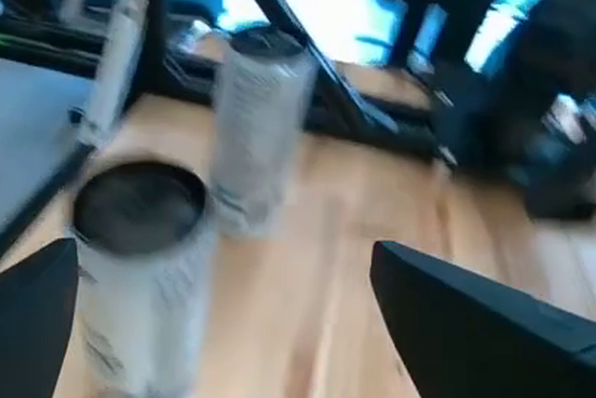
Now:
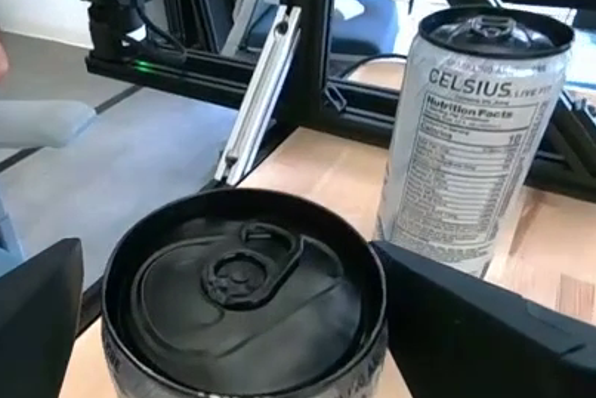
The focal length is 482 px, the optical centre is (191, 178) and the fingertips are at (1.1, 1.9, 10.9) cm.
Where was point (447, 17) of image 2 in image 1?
[245, 29]
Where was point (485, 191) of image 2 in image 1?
[272, 145]
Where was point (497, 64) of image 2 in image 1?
[272, 64]
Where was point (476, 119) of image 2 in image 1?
[263, 100]
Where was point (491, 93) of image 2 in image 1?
[270, 84]
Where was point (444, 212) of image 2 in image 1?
[249, 159]
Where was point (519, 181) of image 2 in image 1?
[295, 135]
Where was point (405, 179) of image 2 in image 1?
[226, 139]
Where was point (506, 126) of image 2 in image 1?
[280, 104]
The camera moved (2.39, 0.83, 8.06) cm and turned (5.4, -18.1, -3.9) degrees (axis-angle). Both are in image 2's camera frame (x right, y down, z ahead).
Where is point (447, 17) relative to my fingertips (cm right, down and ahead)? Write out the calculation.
Match in image 1: (245, 29)
Lens distortion: small
With the camera's turn undone = (245, 29) rotated by (-5.4, 18.1, 3.9) degrees = (417, 76)
Parallax in y = 76 - 17 = 59 px
Pixels from centre = 76 - 178 = -102 px
Depth = (focal length * move down - pixels from centre * move ahead) / parallax = (482 * 0.83 - (-102) * 8.06) / 59 = (400.06 - (-822.12)) / 59 = 1222.18 / 59 = 20.7 cm
Right of the camera = (x - centre x) * depth / focal length = (447 - 191) * 20.7 / 482 = 11.0 cm
Down from the camera = (y - centre y) * depth / focal length = (17 - 178) * 20.7 / 482 = -6.9 cm
Offset = (right, down, depth) - fingertips = (11.0, -6.9, 20.7) - (1.1, 1.9, 10.9) = (9.9, -8.8, 9.8) cm
Between the fingers? no
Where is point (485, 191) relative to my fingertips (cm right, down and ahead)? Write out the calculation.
Match in image 1: (272, 145)
Lens distortion: too large to triangulate
Estimated depth: about 20.1 cm
Right of the camera: about 12.4 cm
Down from the camera: about 0.6 cm
Offset = (right, down, depth) - fingertips = (12.4, 0.6, 20.1) - (1.1, 1.9, 10.9) = (11.3, -1.3, 9.2) cm
Between the fingers? no
